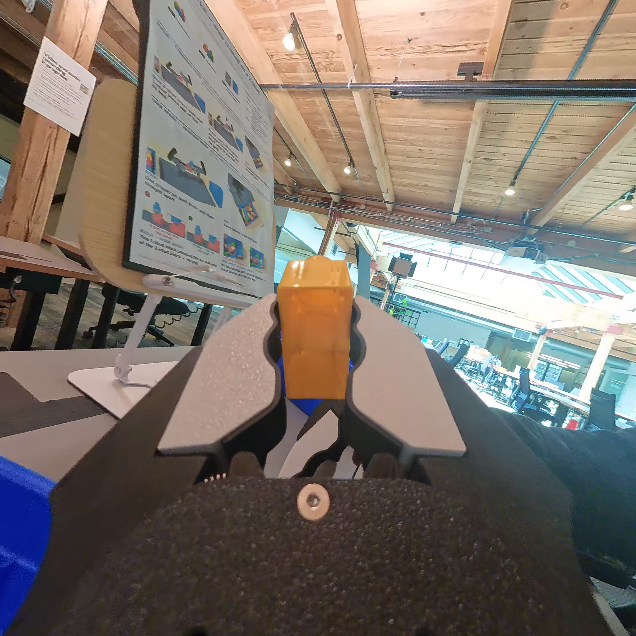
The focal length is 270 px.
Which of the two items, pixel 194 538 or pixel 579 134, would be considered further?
pixel 579 134

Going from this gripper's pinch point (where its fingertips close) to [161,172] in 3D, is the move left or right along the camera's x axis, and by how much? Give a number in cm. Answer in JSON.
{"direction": "left", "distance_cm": 19.4}

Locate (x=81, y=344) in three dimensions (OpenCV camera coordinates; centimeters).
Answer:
(-185.3, 20.4, 209.2)

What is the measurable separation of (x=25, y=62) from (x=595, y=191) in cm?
890.9

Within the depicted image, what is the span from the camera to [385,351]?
0.300 ft

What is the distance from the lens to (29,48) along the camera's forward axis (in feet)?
14.13

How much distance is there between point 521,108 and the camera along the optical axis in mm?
2728

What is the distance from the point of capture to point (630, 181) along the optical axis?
10.200 feet

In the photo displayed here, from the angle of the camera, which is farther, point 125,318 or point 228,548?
point 125,318

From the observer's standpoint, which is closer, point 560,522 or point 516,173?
point 560,522

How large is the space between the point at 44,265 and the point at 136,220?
4.403 feet

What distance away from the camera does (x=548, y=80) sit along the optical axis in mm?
2043

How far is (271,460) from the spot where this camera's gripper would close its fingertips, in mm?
268

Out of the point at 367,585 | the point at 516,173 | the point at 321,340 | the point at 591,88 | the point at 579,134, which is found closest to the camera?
the point at 367,585

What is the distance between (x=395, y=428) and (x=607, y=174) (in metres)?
4.87

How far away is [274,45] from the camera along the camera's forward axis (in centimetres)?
296.8

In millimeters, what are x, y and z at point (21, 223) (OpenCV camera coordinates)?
(-2026, -643, 1821)

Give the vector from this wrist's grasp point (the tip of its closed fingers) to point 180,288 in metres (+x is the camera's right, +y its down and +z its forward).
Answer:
(-0.174, -0.029, 0.195)

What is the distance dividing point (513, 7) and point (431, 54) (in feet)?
2.47

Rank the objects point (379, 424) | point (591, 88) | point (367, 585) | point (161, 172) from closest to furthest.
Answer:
point (367, 585), point (379, 424), point (161, 172), point (591, 88)

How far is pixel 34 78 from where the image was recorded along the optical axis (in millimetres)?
1670

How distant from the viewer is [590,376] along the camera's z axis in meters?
4.83

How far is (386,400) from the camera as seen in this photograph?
7.3 cm

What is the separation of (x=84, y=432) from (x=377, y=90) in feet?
13.18

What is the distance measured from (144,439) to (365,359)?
6.4 centimetres

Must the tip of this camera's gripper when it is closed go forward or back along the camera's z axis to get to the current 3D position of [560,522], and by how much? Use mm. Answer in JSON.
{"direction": "back", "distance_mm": 93}

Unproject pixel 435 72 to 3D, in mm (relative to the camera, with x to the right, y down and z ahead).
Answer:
(1163, -2423, 2635)
